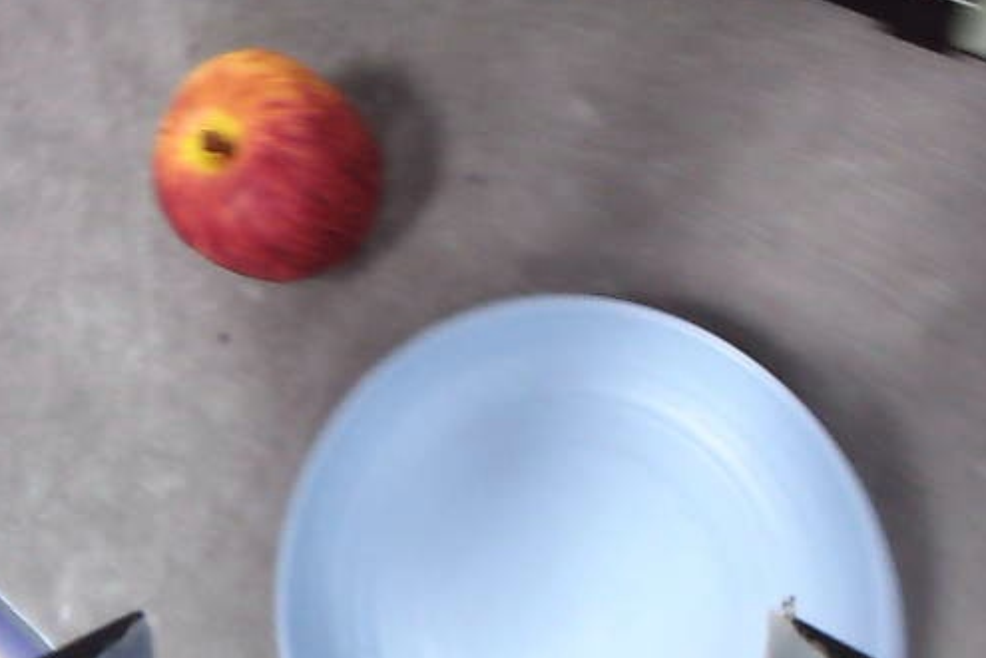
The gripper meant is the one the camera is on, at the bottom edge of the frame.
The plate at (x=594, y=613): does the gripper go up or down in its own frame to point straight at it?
Down
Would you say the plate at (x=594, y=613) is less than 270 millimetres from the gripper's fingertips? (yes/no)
Yes
